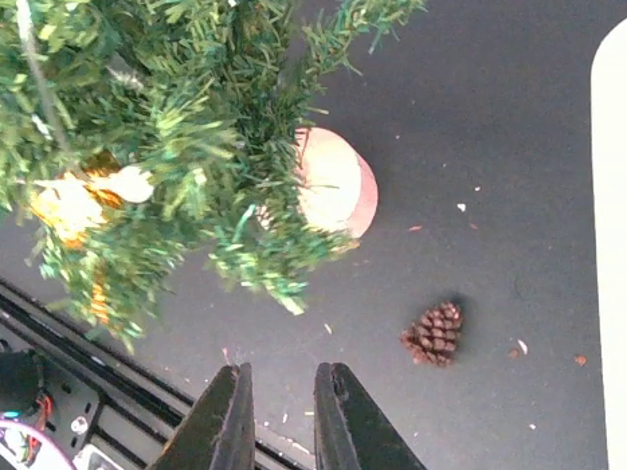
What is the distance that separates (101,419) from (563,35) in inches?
20.72

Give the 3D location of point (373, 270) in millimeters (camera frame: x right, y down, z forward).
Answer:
(48, 28, 431)

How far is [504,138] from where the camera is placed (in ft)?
1.353

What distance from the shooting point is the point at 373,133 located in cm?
45.2

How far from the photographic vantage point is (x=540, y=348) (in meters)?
0.379

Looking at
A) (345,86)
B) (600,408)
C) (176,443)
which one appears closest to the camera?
(176,443)

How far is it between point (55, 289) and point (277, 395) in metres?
0.291

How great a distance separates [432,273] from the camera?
1.360 feet

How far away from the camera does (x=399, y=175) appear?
438 millimetres

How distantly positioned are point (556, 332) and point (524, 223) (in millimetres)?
79

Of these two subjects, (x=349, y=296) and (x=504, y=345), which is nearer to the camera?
(x=504, y=345)

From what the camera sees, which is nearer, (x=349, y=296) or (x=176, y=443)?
(x=176, y=443)

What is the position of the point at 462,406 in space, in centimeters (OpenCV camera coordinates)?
(10.6, 12.2, 39.1)

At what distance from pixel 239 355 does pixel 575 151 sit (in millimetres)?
311

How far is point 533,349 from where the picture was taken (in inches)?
14.97

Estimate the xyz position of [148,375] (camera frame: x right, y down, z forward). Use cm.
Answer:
(-15.7, 13.4, 49.6)

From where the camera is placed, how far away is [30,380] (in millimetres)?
505

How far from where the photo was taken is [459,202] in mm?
416

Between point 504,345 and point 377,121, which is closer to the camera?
point 504,345

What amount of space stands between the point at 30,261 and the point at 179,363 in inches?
8.99

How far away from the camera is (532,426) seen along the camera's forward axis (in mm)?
373

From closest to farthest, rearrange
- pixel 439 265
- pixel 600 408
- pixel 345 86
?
1. pixel 600 408
2. pixel 439 265
3. pixel 345 86

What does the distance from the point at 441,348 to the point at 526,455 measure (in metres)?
0.088
